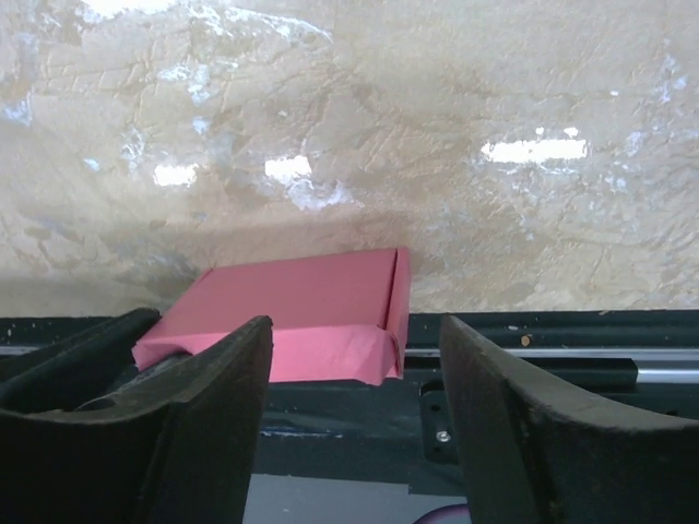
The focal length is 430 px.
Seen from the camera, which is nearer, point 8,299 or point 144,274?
point 144,274

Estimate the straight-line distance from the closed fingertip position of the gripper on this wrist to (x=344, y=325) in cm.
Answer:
3.1

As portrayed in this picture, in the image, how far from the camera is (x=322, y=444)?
0.323 meters

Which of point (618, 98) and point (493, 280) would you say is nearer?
point (618, 98)

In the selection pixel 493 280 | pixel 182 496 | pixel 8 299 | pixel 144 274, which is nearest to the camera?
pixel 182 496

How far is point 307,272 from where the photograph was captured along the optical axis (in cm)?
23.7

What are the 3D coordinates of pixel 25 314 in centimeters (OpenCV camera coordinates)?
(-25.0, 3.5, 31.9)

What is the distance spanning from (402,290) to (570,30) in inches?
5.37

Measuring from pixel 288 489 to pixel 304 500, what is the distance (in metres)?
0.017

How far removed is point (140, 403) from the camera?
70 millimetres

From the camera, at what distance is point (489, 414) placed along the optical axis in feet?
0.276

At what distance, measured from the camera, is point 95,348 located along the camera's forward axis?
0.636ft

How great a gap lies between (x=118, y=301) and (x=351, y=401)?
0.177m

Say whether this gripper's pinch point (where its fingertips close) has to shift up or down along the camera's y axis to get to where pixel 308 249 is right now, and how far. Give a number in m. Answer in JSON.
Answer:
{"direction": "up", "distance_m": 0.029}

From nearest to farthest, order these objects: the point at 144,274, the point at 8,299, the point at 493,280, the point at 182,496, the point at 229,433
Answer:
1. the point at 182,496
2. the point at 229,433
3. the point at 493,280
4. the point at 144,274
5. the point at 8,299

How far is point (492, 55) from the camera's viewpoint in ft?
0.626

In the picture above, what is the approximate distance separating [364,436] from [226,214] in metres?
0.185

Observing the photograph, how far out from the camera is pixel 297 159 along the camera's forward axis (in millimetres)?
229

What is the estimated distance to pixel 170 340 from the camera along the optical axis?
0.197 m

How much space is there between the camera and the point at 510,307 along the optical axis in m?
0.252

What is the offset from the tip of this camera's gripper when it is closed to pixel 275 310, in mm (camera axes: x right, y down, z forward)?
(-37, 2, 53)

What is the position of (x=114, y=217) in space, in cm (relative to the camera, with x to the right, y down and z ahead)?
(-15.2, -3.2, 26.5)

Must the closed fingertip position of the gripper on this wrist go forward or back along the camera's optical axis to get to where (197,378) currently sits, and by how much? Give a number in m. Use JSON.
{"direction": "back", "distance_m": 0.063}

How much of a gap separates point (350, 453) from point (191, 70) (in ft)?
0.900

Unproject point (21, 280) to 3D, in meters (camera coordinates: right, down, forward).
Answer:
(-0.240, 0.008, 0.302)

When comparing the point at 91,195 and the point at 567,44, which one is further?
the point at 91,195

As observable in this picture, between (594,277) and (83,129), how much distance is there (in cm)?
29.7
